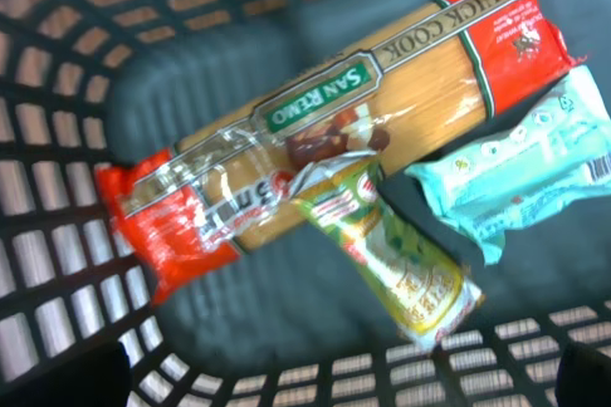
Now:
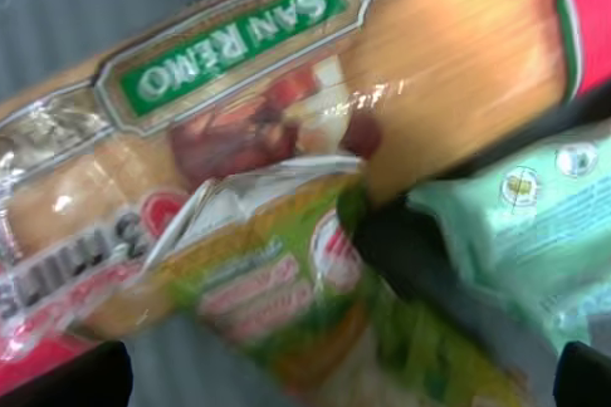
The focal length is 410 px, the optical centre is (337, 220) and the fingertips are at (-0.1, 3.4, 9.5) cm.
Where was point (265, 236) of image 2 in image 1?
[338, 183]
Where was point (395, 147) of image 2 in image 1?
[396, 145]
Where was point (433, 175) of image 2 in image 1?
[417, 159]
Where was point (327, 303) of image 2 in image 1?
[363, 208]
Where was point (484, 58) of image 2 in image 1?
[441, 99]
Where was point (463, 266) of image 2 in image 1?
[435, 207]
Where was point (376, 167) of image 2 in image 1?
[387, 156]
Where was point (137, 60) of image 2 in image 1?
[271, 107]
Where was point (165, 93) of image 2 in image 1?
[284, 122]
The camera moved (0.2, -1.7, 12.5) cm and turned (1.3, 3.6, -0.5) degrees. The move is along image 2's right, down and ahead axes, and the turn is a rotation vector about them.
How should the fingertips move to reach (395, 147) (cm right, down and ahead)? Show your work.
Same point in image 1: (396, 145)
Lens distortion: small
Corrected for the turn = (396, 145) rotated by (-1.3, -3.6, 0.5) degrees = (370, 155)
Disparity in x = 370 - 395 = -25 px
Pixels from centre = 370 - 337 = 33 px
Depth = (focal length * move right - pixels from centre * move ahead) / disparity = (410 * 0.2 - 33 * 12.5) / (-25) = (82 - 412.5) / (-25) = -330.5 / (-25) = 13.2 cm
Right of the camera = (x - centre x) * depth / focal length = (395 - 337) * 13.2 / 410 = 1.9 cm
Down from the camera = (y - centre y) * depth / focal length = (147 - 220) * 13.2 / 410 = -2.4 cm
Offset = (right, down, depth) - fingertips = (1.9, -2.4, 13.2) - (-0.1, 3.4, 9.5) = (2.0, -5.8, 3.7) cm
If I closed now, would that point be between the fingertips? no
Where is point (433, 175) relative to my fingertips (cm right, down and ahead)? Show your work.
Same point in image 1: (417, 159)
Lens distortion: small
Corrected for the turn = (417, 159) rotated by (-1.3, -3.6, 0.5) degrees = (391, 170)
Disparity in x = 391 - 433 = -42 px
Pixels from centre = 391 - 337 = 54 px
Depth = (focal length * move right - pixels from centre * move ahead) / disparity = (410 * 0.2 - 54 * 12.5) / (-42) = (82 - 675) / (-42) = -593 / (-42) = 14.1 cm
Right of the camera = (x - centre x) * depth / focal length = (433 - 337) * 14.1 / 410 = 3.3 cm
Down from the camera = (y - centre y) * depth / focal length = (175 - 220) * 14.1 / 410 = -1.5 cm
Offset = (right, down, depth) - fingertips = (3.3, -1.5, 14.1) - (-0.1, 3.4, 9.5) = (3.4, -4.9, 4.6) cm
If I closed now, would that point be between the fingertips? no
